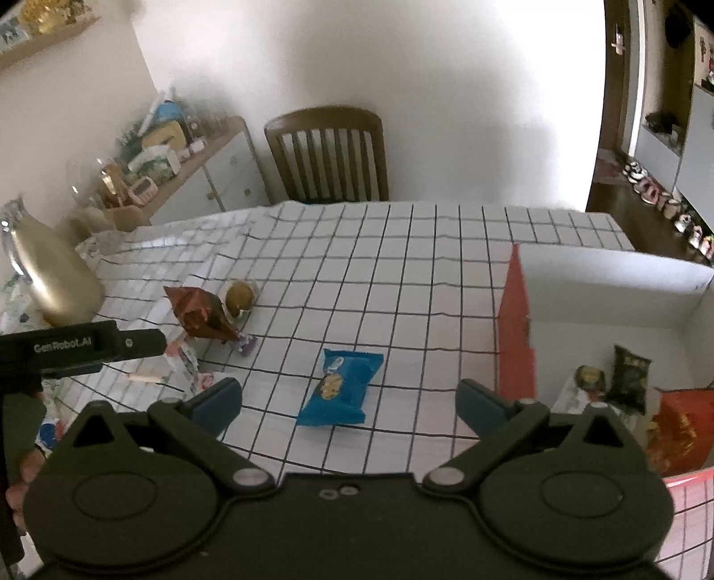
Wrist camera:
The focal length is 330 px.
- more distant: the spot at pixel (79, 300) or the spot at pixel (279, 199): spot at pixel (279, 199)
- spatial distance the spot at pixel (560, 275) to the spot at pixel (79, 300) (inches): 29.8
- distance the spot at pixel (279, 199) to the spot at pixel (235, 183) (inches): 10.9
